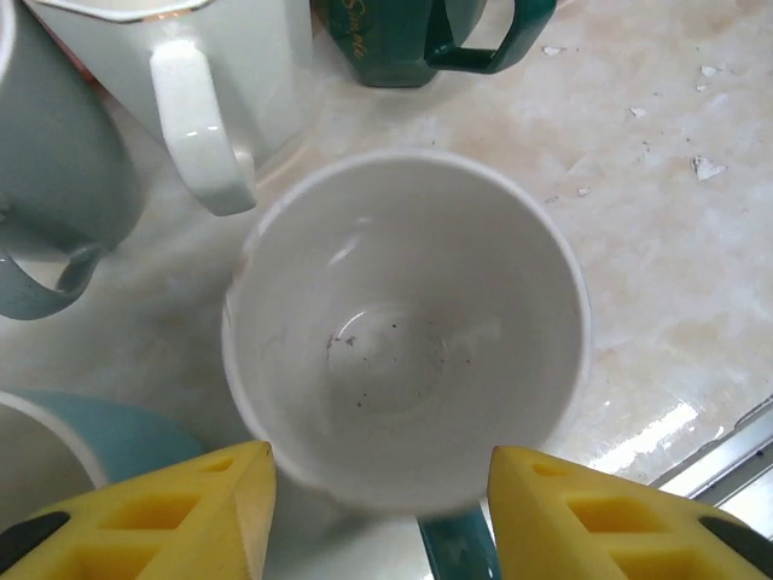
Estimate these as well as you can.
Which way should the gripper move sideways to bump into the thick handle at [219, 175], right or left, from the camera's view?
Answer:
left
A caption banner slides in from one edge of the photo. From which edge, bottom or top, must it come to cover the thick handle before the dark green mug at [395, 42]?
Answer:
bottom
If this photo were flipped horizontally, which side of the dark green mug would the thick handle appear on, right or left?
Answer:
right
